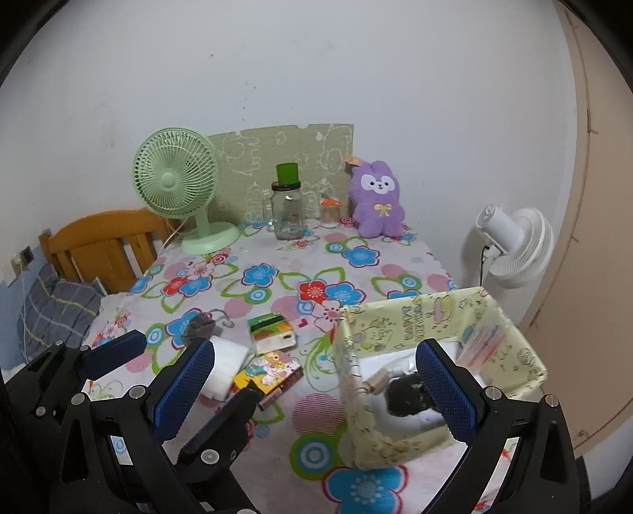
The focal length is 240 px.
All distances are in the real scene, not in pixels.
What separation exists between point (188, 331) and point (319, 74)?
2.169 ft

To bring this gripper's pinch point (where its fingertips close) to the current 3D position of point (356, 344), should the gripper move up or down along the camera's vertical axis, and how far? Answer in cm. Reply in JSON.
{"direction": "down", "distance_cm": 4.9}

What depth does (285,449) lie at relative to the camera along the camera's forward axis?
205 mm

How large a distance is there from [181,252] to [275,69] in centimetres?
55.8

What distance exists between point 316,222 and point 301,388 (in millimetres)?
514

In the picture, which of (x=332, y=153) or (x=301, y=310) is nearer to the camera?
(x=301, y=310)

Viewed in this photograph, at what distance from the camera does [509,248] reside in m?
0.576

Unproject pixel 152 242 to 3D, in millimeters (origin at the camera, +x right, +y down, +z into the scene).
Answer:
(-577, -101, 730)

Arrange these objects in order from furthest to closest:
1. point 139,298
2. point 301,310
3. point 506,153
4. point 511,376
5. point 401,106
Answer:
point 506,153
point 401,106
point 139,298
point 301,310
point 511,376

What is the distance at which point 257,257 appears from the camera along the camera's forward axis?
0.539 m

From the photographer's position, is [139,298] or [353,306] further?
[139,298]

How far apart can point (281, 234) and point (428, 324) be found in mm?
424

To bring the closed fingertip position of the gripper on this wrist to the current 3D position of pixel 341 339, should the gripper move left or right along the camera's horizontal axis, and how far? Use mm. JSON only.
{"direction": "right", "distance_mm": 25}

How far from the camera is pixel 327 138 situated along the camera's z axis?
598mm

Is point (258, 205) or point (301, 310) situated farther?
point (258, 205)

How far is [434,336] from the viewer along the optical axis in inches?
11.14

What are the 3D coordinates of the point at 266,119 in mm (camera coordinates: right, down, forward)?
(-130, -411, 561)

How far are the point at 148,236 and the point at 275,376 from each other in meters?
0.735

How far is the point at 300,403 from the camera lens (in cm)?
25.4

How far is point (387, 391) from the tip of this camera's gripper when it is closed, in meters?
0.168

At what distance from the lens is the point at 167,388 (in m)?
0.068

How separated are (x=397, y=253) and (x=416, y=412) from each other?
14.90 inches

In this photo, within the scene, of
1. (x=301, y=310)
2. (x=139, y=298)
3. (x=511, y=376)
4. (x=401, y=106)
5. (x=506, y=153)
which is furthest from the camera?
(x=506, y=153)

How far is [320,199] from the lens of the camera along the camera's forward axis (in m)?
0.694

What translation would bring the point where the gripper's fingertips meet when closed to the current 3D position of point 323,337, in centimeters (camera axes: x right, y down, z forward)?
(1.2, 5.8, 21.1)

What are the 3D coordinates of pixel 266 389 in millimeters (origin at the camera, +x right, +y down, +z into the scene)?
(-54, 133, 248)

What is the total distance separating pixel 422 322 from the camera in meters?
0.267
